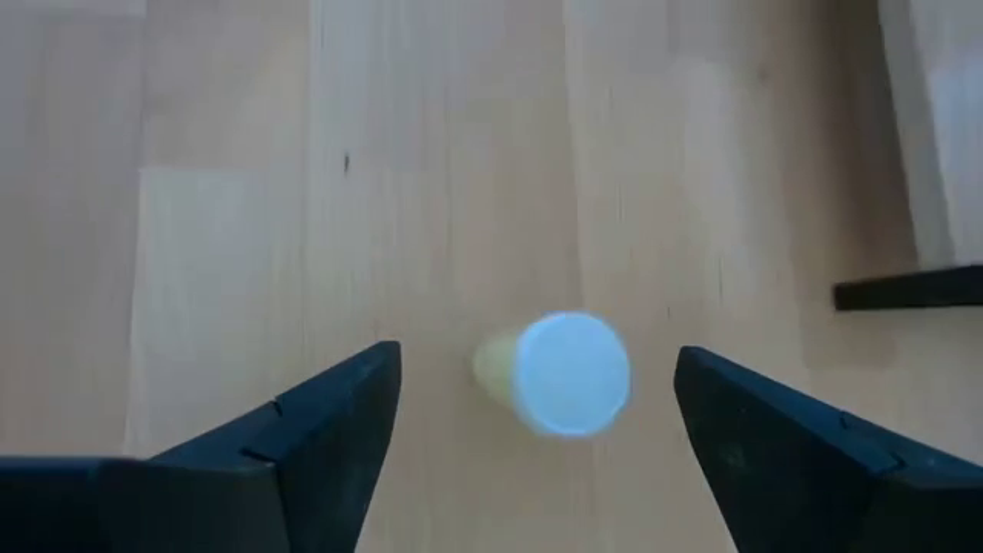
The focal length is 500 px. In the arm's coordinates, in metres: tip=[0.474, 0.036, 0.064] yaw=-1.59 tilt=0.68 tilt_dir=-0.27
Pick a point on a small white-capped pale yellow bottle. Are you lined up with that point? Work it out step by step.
Small white-capped pale yellow bottle: at (561, 374)
Going straight down, the gripper lands at: (541, 366)
Gap right in the picture ≈ 0.004 m
Gap up in the picture ≈ -0.002 m
Picture right, in the arm's axes = (cos(yaw), sin(yaw)) = (cos(-1.59), sin(-1.59)) = (-0.019, -1.000)
Picture up, in the arm's axes = (-sin(yaw), cos(yaw)) = (1.000, -0.019)
Move = gap right * picture right + gap up * picture up = 0.004 * (-0.019, -1.000) + (-0.002) * (1.000, -0.019) = (-0.002, -0.004) m
Target = tip + move = (0.474, 0.036) + (-0.002, -0.004) = (0.472, 0.032) m
Length of the move = sqrt((-0.002)^2 + (-0.004)^2) = 0.004 m
Lined up (within 0.02 m)? 0.004 < 0.02, so yes
